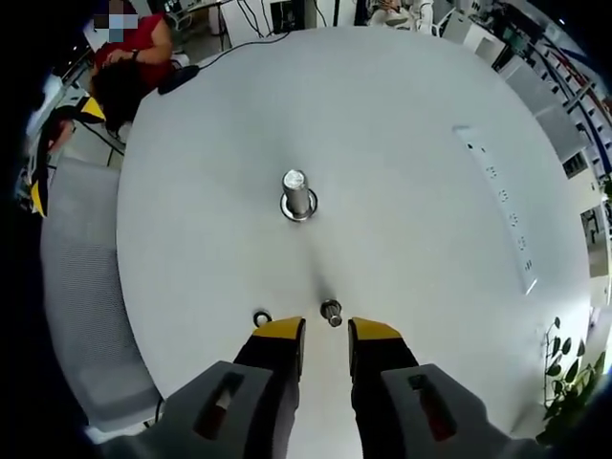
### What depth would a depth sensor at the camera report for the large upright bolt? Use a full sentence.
The range from the camera to the large upright bolt is 0.152 metres.

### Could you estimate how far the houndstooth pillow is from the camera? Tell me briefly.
The camera can't see the houndstooth pillow from here.

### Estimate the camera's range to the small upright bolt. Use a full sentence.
The camera is separated from the small upright bolt by 0.177 metres.

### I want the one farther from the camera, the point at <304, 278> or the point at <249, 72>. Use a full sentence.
Of the point at <304, 278> and the point at <249, 72>, the camera is farther from the point at <249, 72>.

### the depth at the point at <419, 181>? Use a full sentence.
Measured from the camera, the point at <419, 181> is 0.218 metres away.

